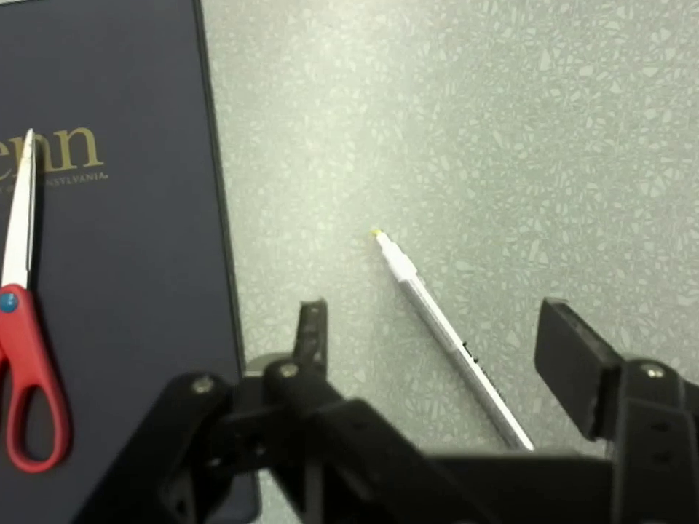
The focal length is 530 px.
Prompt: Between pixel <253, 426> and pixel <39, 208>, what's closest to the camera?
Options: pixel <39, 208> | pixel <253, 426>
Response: pixel <253, 426>

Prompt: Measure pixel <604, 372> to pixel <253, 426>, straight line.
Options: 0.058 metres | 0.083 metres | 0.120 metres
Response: 0.083 metres

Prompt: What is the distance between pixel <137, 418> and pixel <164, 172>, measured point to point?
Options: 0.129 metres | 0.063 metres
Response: 0.129 metres

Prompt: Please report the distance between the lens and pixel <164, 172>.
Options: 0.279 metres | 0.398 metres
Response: 0.279 metres

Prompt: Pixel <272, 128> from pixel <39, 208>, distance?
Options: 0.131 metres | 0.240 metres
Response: 0.131 metres

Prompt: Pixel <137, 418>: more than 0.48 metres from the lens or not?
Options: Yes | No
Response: No

